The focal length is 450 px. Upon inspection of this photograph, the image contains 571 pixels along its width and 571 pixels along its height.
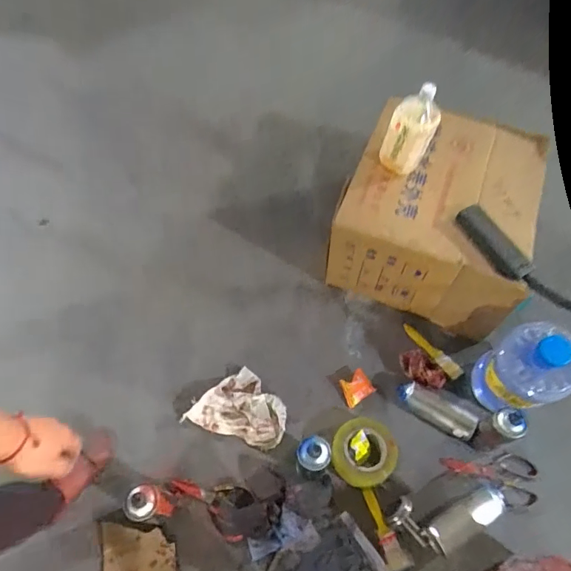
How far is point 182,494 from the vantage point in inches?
38.60

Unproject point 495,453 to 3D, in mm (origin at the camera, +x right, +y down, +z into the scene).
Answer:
(472, 378, 1006)

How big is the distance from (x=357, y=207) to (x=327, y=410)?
1.604ft

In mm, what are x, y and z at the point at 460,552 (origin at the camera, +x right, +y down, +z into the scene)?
(347, 531, 888)

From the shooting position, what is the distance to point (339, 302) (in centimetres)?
119.4

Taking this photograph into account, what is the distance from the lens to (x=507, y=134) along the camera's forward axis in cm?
108.7

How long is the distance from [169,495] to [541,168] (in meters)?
1.142

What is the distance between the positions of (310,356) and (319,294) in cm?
17.4

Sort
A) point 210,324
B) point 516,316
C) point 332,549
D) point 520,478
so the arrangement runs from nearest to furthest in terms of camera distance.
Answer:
point 332,549 → point 520,478 → point 516,316 → point 210,324

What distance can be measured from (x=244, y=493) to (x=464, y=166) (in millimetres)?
901

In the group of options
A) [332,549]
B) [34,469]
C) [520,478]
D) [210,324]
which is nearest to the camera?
[34,469]

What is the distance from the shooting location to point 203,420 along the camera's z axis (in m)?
1.057

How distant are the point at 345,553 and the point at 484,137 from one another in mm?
954

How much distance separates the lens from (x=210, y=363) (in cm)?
112.2

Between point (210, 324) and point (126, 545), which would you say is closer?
point (126, 545)

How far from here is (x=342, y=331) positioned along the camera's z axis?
1.162 meters

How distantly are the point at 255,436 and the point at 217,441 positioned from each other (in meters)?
0.089

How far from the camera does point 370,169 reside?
1084mm

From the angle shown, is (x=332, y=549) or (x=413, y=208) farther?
(x=413, y=208)

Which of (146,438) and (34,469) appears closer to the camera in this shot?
(34,469)

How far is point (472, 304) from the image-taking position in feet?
3.391

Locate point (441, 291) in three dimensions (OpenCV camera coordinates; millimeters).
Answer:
(368, 15, 1053)

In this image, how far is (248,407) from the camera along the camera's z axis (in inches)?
40.95
